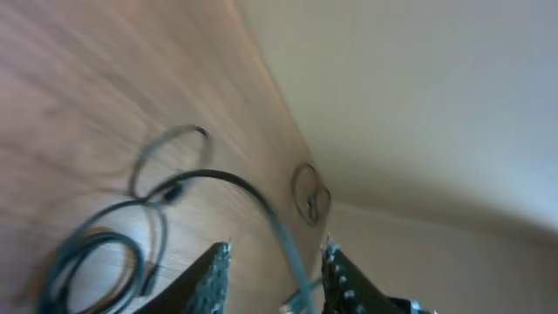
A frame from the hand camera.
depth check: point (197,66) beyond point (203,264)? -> yes
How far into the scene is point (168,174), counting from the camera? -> About 367 mm.
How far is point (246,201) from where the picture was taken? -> Depth: 548 mm.
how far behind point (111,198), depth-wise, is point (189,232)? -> Roughly 116 mm farther from the camera.
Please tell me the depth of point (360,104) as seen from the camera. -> Around 554 mm.
